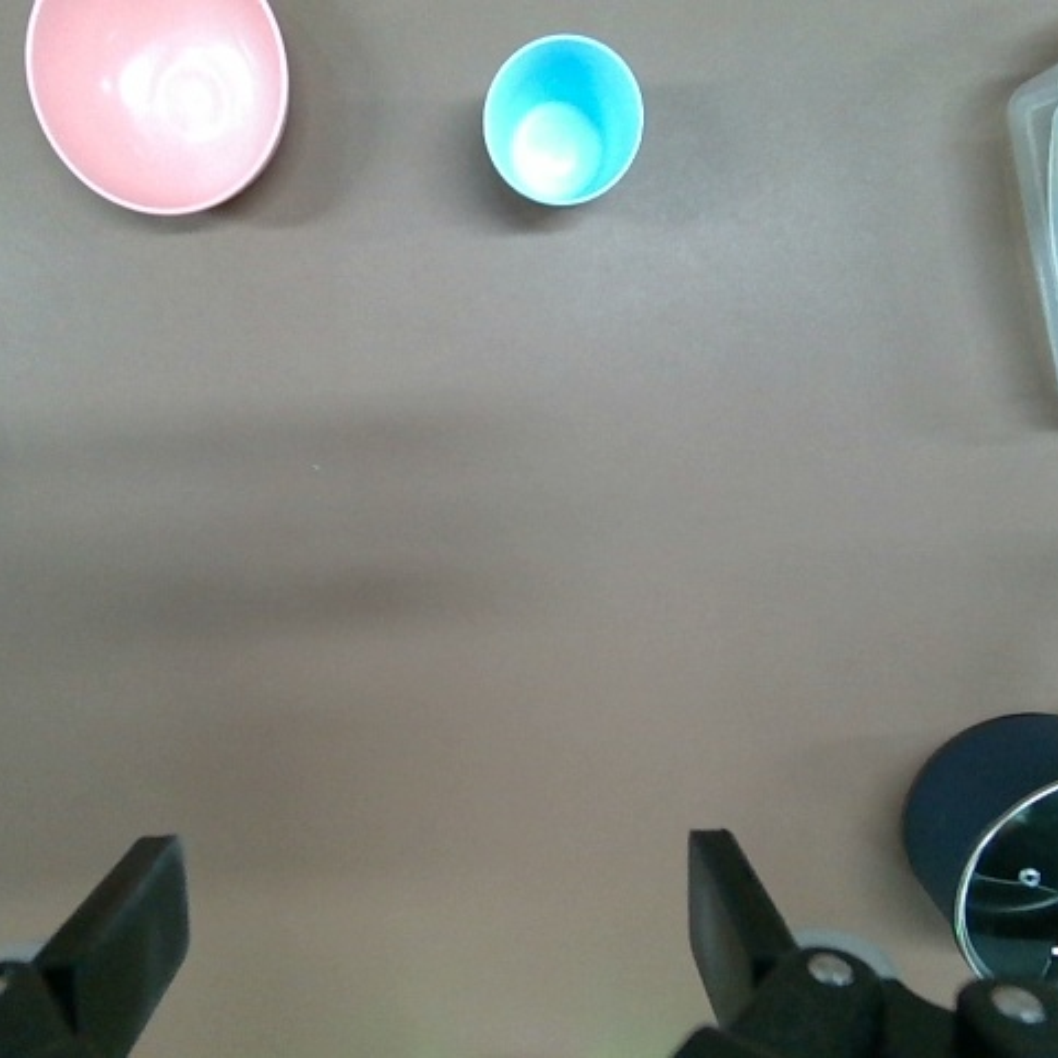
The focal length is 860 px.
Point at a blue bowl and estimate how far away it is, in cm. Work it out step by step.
Location: (563, 115)
Endpoints: (483, 121), (642, 121)
Apparent size = 642 - 483 = 159 px
Physical size ~ 8.4 cm
Distance = focal length * physical size / apparent size = 860 * 8.4 / 159 = 45.4 cm
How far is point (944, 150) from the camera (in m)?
0.484
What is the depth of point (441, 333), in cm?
51.6
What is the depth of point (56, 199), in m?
0.501
